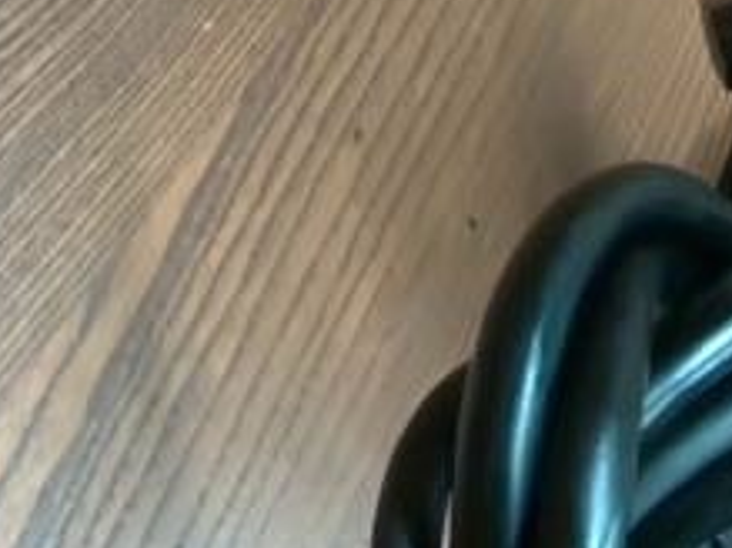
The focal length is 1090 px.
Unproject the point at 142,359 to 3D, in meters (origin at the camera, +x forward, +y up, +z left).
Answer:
(0.326, -0.025, 0.064)

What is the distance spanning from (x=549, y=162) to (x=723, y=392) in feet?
1.231

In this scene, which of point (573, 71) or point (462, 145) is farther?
point (573, 71)

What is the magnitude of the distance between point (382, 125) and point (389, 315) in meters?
0.069

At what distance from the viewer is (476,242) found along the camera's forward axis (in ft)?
1.343

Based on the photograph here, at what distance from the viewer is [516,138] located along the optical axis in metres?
0.432

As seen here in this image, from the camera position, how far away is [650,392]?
70 millimetres

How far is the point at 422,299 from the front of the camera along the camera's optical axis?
0.391m

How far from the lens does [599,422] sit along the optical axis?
0.212 feet

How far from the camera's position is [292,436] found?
1.150 ft

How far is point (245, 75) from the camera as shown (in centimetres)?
36.2

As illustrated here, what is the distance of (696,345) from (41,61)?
283mm

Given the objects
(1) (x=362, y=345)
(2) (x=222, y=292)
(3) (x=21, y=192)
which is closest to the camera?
(3) (x=21, y=192)

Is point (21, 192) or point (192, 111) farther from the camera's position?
point (192, 111)

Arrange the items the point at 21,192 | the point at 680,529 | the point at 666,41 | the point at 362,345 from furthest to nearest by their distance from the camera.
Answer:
the point at 666,41, the point at 362,345, the point at 21,192, the point at 680,529

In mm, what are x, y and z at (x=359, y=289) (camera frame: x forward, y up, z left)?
(375, -5, 1)

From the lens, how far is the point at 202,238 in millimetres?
344

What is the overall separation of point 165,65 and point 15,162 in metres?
0.058

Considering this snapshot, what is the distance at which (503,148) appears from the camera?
0.426m

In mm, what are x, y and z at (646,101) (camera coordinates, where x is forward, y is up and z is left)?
(484, 78, -128)

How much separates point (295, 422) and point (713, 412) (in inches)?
11.30
